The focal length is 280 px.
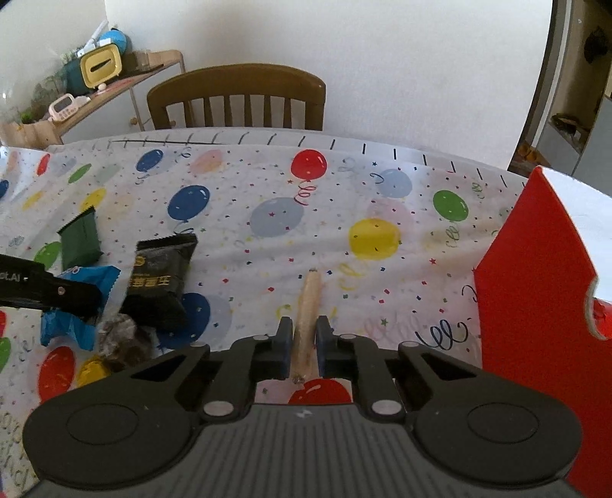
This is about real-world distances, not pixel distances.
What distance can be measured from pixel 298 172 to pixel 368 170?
7.3cm

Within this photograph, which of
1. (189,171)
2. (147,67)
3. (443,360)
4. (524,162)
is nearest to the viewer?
(443,360)

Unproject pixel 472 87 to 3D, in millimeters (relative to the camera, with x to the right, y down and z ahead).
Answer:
(571, -567, 716)

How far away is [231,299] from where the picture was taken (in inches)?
7.62

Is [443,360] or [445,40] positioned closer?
[443,360]

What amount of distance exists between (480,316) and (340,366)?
14.7cm

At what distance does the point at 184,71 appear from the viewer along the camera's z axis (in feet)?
2.756

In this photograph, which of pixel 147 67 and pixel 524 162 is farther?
pixel 524 162

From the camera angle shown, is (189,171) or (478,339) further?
(189,171)

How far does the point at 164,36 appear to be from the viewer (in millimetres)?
729

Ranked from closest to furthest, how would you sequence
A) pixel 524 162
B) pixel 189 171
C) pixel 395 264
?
pixel 395 264, pixel 189 171, pixel 524 162

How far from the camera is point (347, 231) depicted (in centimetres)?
23.3

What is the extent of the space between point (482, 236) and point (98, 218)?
1.287 feet

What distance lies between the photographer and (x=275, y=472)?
38 millimetres

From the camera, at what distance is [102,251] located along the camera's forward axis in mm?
223

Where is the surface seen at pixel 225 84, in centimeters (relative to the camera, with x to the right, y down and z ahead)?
(-18.3, -40.3, 56.8)

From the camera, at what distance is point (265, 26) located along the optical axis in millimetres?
699

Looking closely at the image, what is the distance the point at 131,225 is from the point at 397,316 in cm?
25.1

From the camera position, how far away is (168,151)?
0.329 metres

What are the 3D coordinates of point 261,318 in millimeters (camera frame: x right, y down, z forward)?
(-28, 41, 184)

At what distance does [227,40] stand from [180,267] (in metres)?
0.942

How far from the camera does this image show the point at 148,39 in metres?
0.732

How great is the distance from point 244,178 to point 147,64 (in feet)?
3.055
